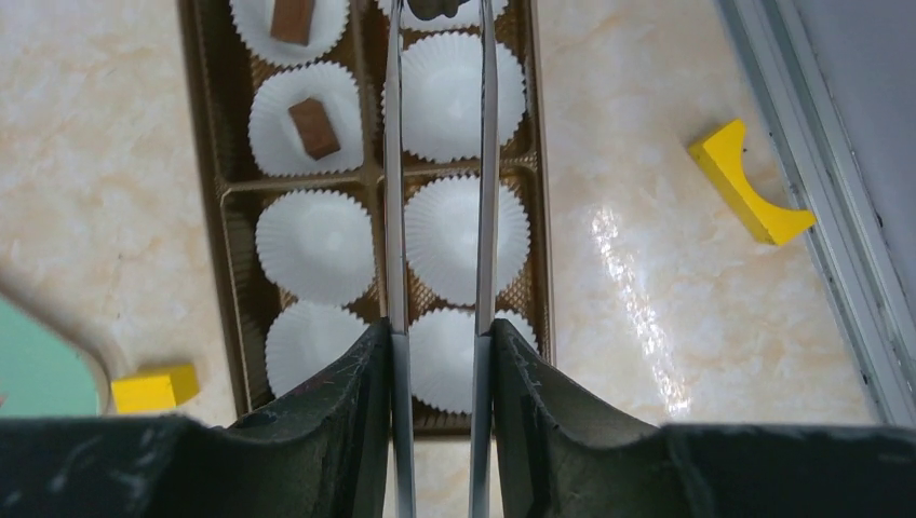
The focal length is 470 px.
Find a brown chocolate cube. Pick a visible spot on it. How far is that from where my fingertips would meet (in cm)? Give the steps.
Where the fingertips would meet: pixel (445, 326), depth ≈ 14.9 cm
Brown chocolate cube: pixel (307, 112), depth ≈ 30.1 cm
Forward = object depth - fingertip depth = 30.1 - 14.9 = 15.2 cm
Right of the fingertips ≈ -9.4 cm
Down from the fingertips ≈ -11.7 cm
Straight-line distance = sqrt(forward^2 + right^2 + down^2) = sqrt(15.2^2 + (-9.4)^2 + (-11.7)^2) = 21.4 cm
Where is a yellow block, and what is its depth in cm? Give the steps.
Pixel: (773, 223)
Opposite edges: (713, 134), (792, 238)
Apparent size = sqrt((792 - 713)^2 + (238 - 134)^2) = 131 px
True size ≈ 7.6 cm
Depth = focal length * true size / apparent size = 470 * 7.6 / 131 = 27.3 cm
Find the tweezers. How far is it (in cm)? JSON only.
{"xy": [402, 398], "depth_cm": 12.9}
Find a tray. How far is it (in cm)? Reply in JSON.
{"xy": [227, 75], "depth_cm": 28.9}
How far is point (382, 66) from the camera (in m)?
0.287
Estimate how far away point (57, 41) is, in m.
0.337
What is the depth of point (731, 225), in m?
0.292
